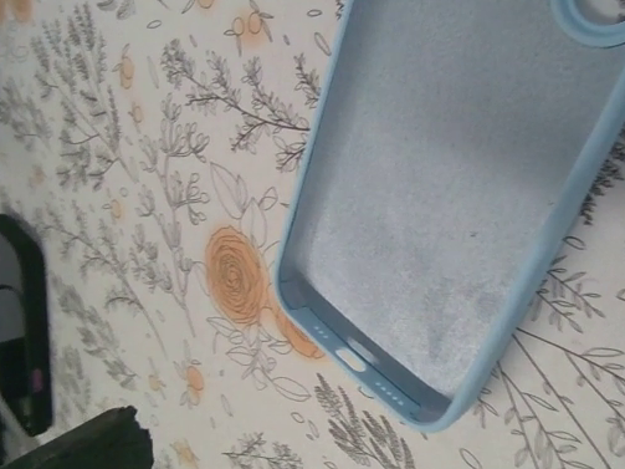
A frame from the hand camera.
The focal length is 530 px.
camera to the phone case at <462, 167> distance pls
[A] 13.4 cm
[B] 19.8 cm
[A] 13.4 cm
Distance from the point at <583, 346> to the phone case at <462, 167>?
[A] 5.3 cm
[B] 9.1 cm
[A] 5.3 cm
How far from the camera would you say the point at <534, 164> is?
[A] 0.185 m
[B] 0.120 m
[B] 0.120 m
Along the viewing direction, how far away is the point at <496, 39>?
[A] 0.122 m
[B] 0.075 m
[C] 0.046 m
[A] 0.122 m
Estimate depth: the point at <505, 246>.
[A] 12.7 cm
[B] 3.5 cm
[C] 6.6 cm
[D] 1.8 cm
[A] 12.7 cm
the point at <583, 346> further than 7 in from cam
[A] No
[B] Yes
[A] No
